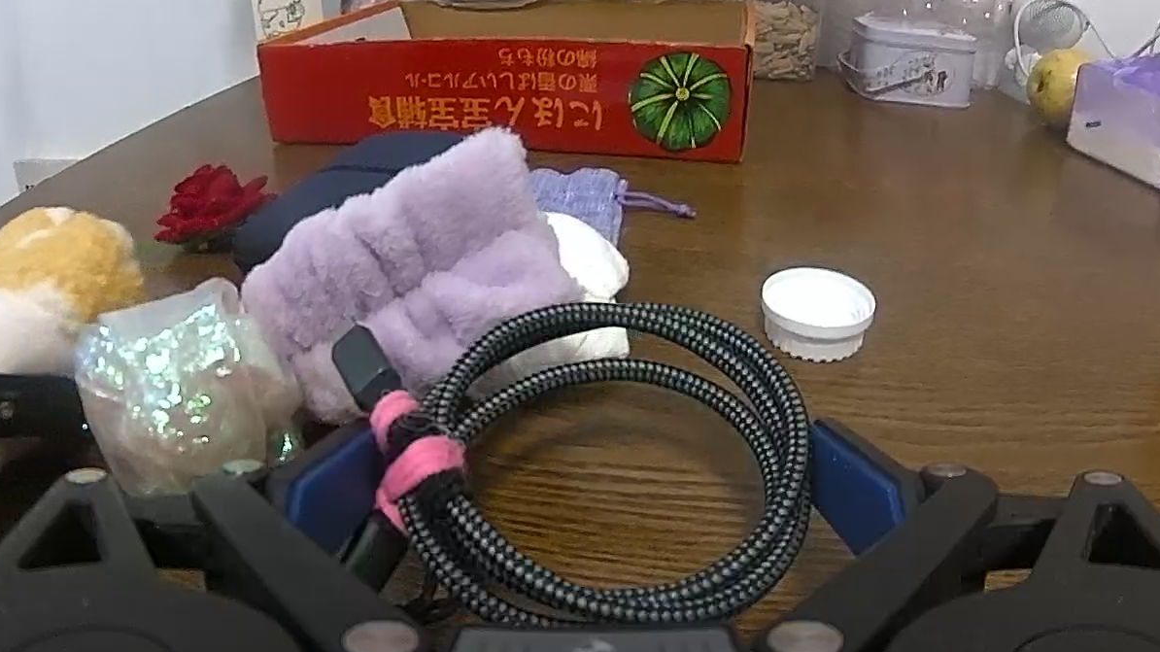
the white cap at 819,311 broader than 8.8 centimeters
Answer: No.
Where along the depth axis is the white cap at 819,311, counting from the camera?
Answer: Approximately 251 millimeters.
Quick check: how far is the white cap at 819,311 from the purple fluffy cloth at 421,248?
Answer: Approximately 144 millimeters.
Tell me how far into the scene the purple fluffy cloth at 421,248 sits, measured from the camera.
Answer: Approximately 184 millimeters.
